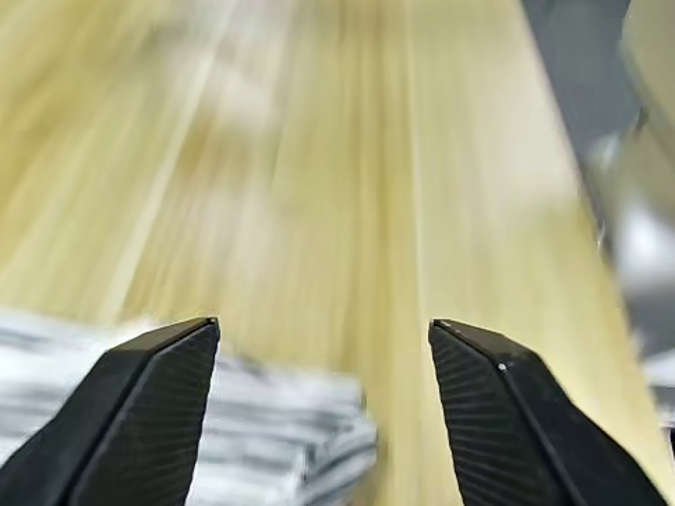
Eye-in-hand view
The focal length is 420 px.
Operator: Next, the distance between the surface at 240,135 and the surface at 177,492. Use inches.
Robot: 9
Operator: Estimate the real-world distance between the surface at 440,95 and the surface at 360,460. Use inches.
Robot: 10
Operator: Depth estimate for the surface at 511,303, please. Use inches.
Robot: 8
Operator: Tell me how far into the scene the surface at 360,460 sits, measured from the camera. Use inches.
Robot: 6
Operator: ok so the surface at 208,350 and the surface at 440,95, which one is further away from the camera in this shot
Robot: surface at 440,95
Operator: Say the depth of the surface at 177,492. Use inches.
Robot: 3
